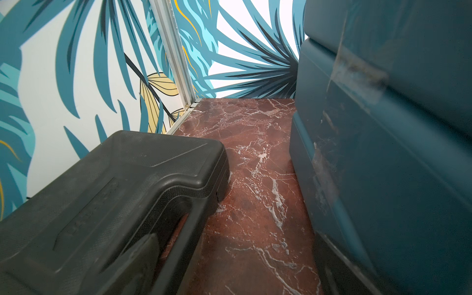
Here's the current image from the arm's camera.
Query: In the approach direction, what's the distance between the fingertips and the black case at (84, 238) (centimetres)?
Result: Roughly 2.7 centimetres.
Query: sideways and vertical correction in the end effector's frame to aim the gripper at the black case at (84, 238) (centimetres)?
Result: Left 12.5 centimetres, down 3.6 centimetres.
